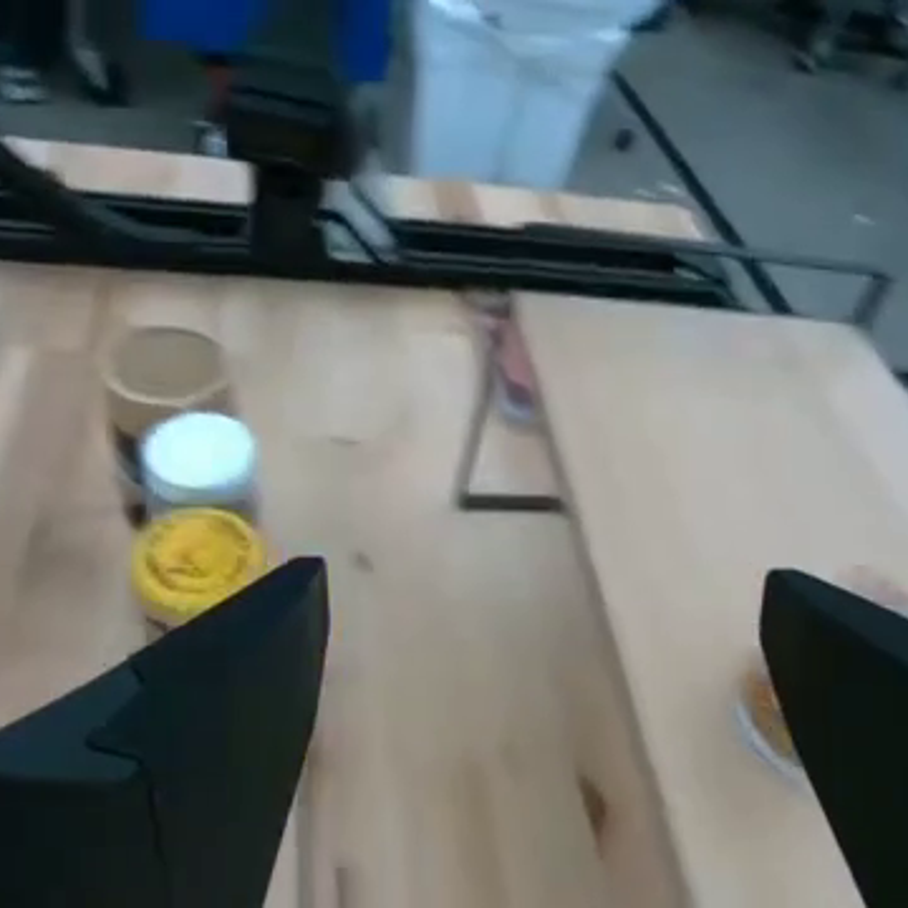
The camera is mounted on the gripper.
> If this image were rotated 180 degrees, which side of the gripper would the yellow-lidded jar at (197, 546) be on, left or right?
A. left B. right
B
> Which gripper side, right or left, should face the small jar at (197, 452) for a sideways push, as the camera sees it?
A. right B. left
B
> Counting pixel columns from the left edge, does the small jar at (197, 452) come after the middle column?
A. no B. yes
A
